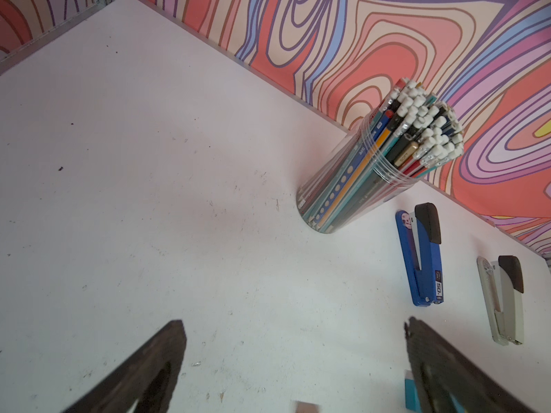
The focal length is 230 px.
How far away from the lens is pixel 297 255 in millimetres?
293

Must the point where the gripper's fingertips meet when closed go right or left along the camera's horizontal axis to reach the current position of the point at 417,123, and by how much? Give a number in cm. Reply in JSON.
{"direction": "right", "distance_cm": 10.5}

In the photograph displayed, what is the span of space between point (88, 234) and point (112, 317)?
7.2 cm

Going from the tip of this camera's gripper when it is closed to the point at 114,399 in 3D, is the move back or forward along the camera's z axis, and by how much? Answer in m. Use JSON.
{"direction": "back", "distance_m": 0.031}

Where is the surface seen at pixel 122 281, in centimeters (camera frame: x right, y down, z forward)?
(-13.4, 6.2, 21.7)

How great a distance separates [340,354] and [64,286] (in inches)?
10.73

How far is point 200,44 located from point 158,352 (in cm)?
41.7

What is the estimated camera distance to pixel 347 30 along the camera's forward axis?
1.133ft

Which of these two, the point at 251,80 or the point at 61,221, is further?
the point at 251,80

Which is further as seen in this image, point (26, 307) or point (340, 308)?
point (340, 308)

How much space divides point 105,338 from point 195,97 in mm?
274

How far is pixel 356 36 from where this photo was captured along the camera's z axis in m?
0.35

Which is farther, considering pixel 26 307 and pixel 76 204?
pixel 76 204

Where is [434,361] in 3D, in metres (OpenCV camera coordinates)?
(0.053, 0.048, 0.072)

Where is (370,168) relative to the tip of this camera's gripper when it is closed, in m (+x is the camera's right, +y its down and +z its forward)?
(0.084, -0.083, 0.120)

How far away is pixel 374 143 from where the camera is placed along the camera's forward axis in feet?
0.66

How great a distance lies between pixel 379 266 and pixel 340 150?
0.625 ft

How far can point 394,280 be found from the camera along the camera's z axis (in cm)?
34.1

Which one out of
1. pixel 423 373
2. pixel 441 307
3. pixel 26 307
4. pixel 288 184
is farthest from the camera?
pixel 441 307

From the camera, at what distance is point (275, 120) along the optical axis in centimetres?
37.3

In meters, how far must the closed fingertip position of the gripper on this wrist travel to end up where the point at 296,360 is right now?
0.18

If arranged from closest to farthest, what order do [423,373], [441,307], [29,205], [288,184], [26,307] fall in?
[423,373] < [26,307] < [29,205] < [288,184] < [441,307]

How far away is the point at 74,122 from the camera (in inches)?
10.04

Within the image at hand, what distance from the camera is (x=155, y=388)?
85 millimetres

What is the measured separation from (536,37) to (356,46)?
0.24m

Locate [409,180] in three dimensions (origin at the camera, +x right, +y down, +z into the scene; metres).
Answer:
(0.126, -0.023, 0.206)

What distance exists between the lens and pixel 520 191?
479mm
